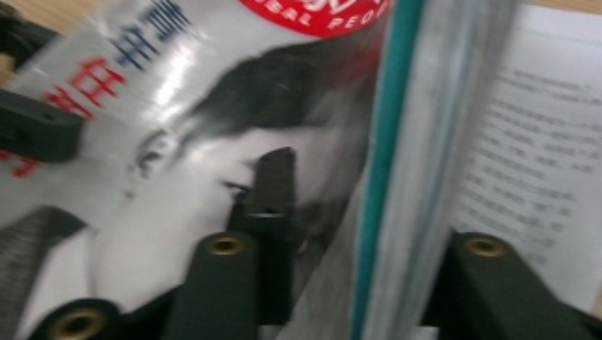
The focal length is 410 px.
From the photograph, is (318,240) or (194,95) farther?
(194,95)

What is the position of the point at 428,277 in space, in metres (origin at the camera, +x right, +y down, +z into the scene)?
(0.023, 0.019, 0.073)

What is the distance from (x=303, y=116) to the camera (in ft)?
0.48

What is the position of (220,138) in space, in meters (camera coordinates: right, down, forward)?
(-0.031, -0.012, 0.152)

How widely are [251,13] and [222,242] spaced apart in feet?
0.46

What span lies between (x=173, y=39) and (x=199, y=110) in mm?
37

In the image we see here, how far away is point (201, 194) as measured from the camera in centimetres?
13.7

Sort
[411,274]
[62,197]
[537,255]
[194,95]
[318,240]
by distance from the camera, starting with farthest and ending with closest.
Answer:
[194,95] > [62,197] > [537,255] > [318,240] > [411,274]

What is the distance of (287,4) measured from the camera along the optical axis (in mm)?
181

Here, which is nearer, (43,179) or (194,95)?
(43,179)

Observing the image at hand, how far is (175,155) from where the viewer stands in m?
0.16

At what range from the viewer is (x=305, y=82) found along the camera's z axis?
0.16 meters

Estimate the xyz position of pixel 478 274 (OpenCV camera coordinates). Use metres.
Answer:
(0.028, 0.016, 0.065)

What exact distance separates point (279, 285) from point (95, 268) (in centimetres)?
7.2

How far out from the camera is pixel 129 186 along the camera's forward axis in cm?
15.0

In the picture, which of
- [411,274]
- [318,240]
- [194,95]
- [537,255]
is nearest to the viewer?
[411,274]

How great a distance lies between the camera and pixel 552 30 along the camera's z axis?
162 millimetres

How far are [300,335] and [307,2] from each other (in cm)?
14.2

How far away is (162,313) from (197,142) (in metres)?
0.10

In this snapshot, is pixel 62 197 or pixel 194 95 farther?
pixel 194 95

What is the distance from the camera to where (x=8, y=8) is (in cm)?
17.6

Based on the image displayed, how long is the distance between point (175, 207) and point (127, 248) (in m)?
0.02

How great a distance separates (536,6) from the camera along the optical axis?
170 millimetres
